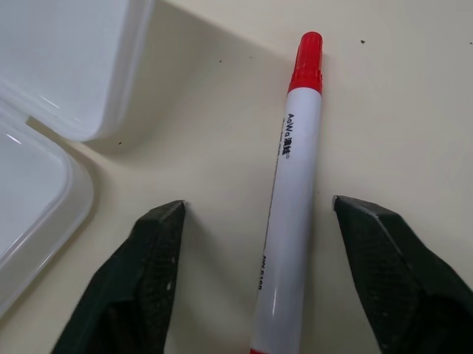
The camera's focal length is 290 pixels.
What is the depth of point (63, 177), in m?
0.107
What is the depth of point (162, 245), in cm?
7.7
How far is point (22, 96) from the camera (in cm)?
11.0
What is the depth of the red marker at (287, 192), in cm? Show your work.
Real size ≈ 1.4 cm
Opposite edges: (272, 191), (312, 196)
Size in pixels = √((312 − 272)² + (196 − 191)²) = 40 px
Depth = focal length × real size ÷ size in pixels = 290 × 1.4 ÷ 40 = 10.2 cm
